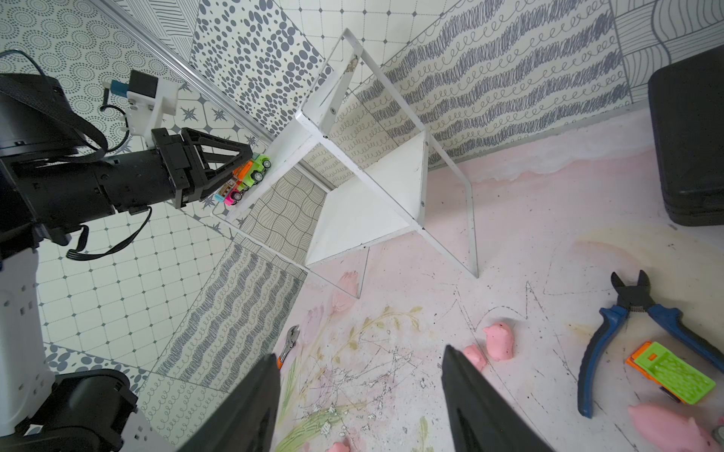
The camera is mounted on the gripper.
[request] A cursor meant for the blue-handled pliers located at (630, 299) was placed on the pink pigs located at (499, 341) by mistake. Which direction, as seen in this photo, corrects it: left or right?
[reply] right
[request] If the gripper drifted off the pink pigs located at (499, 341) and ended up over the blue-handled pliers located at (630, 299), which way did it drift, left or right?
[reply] right
